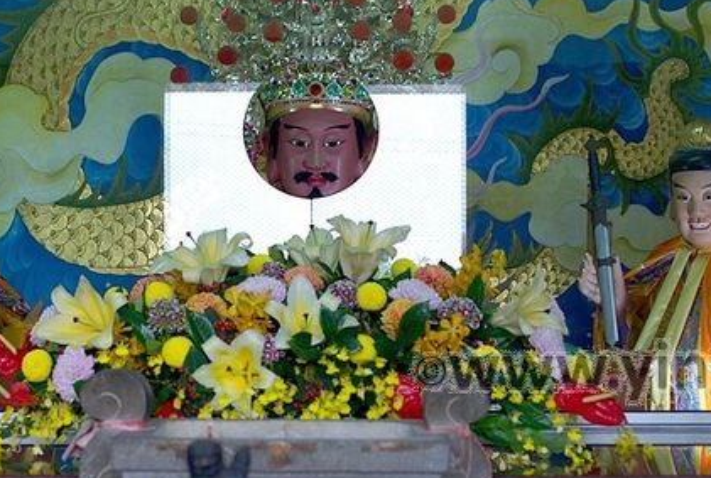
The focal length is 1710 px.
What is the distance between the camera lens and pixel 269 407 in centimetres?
309

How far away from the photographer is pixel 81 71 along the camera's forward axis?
518 cm

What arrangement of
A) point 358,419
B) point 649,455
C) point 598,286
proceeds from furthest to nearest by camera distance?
point 598,286 > point 649,455 > point 358,419

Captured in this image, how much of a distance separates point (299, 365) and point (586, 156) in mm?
2233

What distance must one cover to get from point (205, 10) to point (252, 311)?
7.24ft

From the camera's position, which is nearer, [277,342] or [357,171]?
[277,342]

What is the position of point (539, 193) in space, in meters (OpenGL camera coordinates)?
(0.55, 0.13, -5.17)

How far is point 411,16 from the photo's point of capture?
5.22 metres

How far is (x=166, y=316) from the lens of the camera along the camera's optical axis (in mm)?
3141

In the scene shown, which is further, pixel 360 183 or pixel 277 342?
pixel 360 183

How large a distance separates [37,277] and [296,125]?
0.91 meters

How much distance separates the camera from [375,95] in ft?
17.1

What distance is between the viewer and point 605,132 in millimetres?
5189

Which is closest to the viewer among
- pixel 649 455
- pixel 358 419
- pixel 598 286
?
pixel 358 419

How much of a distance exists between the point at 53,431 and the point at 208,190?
201cm

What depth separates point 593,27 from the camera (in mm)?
5204

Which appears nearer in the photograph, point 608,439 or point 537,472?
point 537,472

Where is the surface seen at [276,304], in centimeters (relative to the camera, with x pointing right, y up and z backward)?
(-15, -12, -316)

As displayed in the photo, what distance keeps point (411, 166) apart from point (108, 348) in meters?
2.18

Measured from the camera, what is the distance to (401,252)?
205 inches

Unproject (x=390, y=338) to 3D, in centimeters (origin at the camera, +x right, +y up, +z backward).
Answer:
(7, -19, -320)

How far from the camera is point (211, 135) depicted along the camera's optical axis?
5184 mm

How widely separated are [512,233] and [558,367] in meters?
0.54
